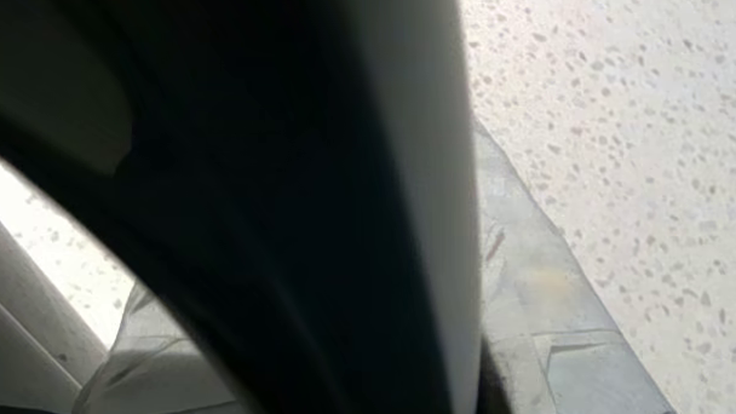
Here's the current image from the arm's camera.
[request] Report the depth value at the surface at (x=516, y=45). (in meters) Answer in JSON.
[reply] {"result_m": 0.306}
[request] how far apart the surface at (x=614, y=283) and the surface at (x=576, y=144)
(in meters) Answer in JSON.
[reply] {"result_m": 0.053}
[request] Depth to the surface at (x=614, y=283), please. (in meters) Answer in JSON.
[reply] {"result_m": 0.259}
